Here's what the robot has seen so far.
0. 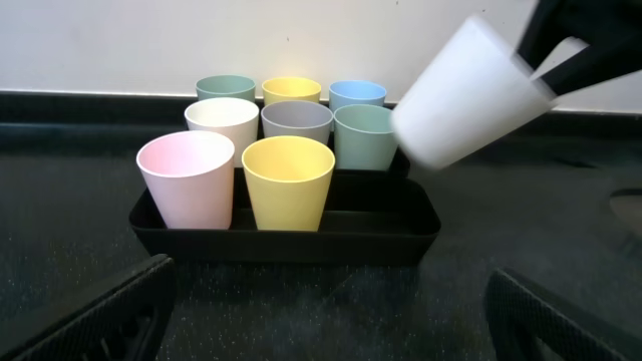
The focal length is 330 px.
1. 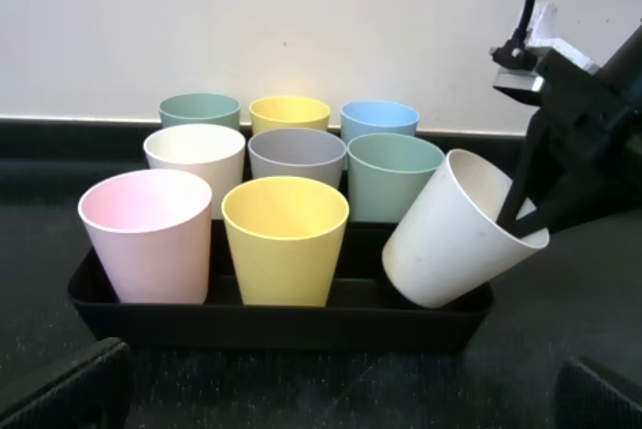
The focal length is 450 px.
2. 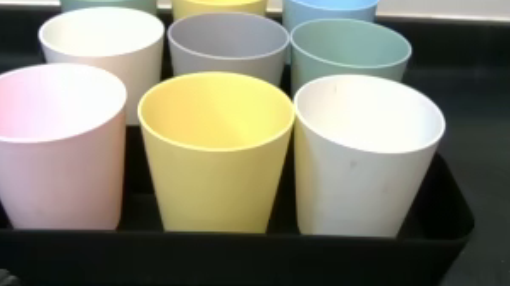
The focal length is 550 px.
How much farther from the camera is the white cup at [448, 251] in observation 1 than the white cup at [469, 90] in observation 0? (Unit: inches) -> 3 inches
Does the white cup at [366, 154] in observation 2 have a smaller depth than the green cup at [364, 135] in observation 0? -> yes
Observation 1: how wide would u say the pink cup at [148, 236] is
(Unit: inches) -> 3 inches
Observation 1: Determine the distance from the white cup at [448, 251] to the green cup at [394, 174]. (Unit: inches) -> 3 inches
